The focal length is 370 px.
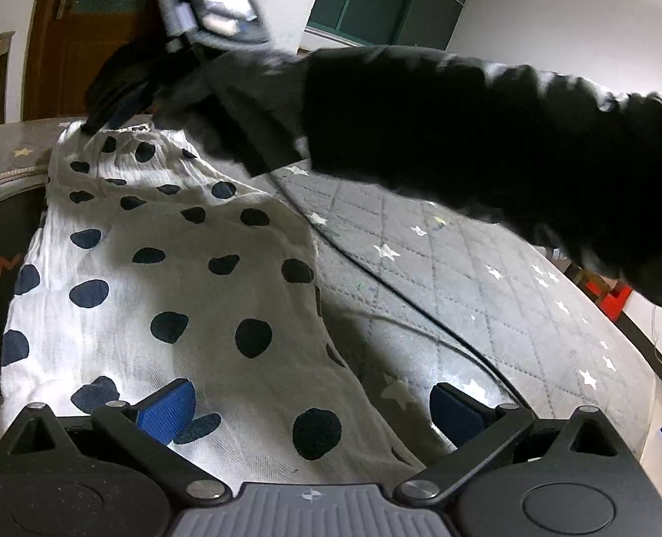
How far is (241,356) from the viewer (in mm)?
163

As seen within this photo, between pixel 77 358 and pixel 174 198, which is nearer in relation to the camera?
pixel 77 358

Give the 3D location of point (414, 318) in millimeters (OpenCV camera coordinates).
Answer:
(61, 36, 262)

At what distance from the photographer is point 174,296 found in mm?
184

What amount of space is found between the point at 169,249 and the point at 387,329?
5.93 inches

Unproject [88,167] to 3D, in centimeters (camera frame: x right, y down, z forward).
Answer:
(-21.2, -9.5, 26.7)

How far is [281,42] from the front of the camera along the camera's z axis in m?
2.00

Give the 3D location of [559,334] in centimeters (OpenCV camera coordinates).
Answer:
(23.9, 6.4, 32.6)

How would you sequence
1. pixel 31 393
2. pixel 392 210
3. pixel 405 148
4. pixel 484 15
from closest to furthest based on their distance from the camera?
pixel 31 393
pixel 405 148
pixel 392 210
pixel 484 15

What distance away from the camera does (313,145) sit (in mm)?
223

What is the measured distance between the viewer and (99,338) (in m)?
0.14

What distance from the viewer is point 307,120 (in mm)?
216

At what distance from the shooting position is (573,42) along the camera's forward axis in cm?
224.9

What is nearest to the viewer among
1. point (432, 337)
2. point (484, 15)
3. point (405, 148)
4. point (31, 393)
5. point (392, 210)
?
point (31, 393)

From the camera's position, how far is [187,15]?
0.588 feet

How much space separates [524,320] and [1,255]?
0.44 m

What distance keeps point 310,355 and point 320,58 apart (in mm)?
177

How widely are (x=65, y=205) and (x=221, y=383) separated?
0.626 feet

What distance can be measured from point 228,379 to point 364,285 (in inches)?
5.75

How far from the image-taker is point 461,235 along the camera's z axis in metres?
0.44

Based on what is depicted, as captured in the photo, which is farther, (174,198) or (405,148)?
(174,198)

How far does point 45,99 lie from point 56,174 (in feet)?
7.02
